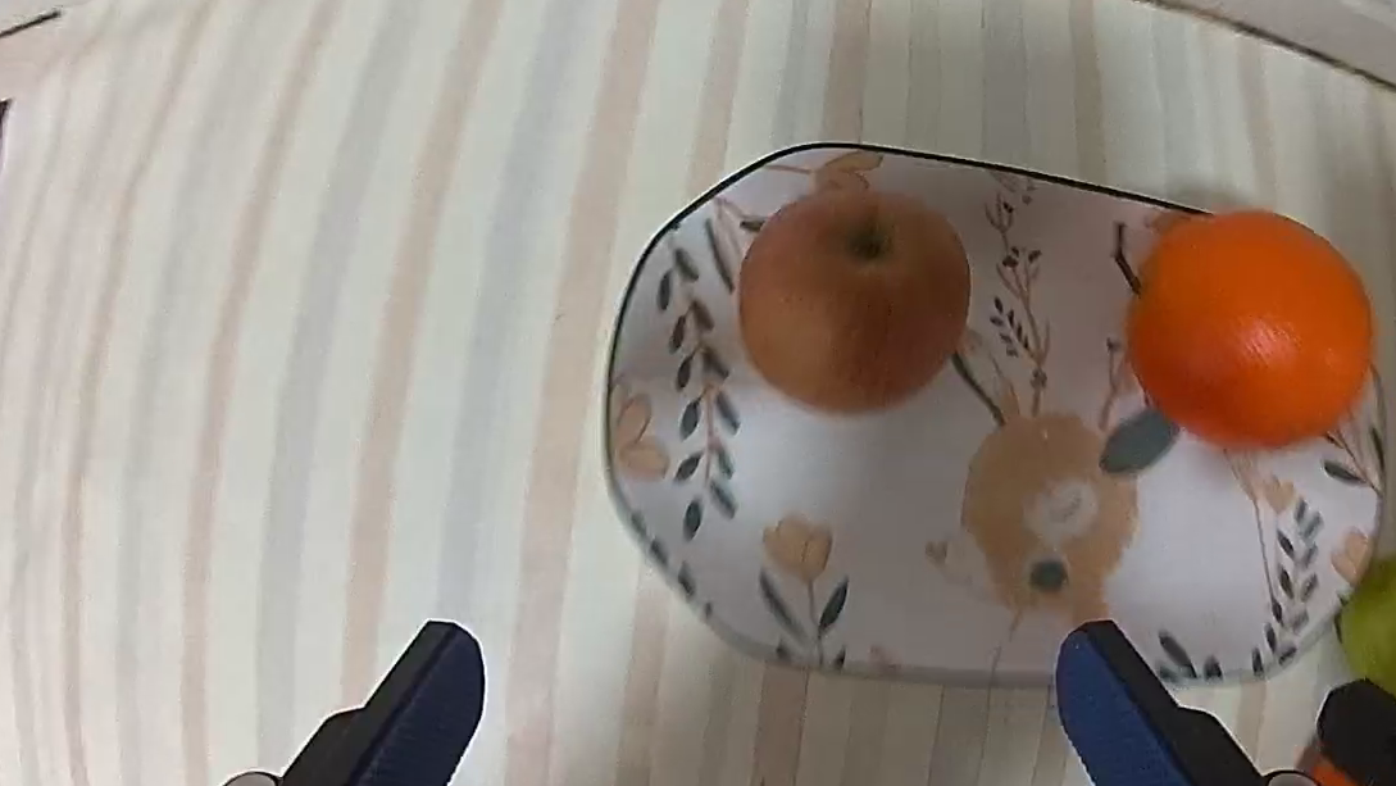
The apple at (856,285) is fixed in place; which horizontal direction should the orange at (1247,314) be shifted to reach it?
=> left
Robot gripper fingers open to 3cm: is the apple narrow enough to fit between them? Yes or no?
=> No.
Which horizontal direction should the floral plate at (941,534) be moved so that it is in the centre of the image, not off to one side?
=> left
